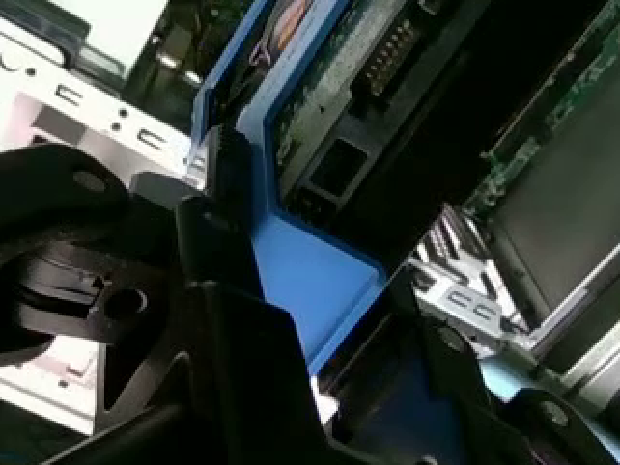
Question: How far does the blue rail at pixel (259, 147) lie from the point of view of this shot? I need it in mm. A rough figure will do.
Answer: The camera is 153 mm from the blue rail at pixel (259, 147).

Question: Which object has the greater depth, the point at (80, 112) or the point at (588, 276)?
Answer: It's the point at (588, 276).

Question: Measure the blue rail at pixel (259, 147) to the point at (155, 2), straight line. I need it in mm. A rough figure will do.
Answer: They're about 181 mm apart.

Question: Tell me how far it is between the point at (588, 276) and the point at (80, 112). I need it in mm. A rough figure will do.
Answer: My estimate is 247 mm.

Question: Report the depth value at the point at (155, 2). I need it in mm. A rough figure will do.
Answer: 309 mm, roughly.

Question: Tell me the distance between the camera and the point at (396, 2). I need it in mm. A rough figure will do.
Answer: The camera is 129 mm from the point at (396, 2).

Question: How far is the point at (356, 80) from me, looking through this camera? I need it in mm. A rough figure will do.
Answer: I'd estimate 133 mm.

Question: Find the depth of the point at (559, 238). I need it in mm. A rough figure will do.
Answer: About 426 mm.

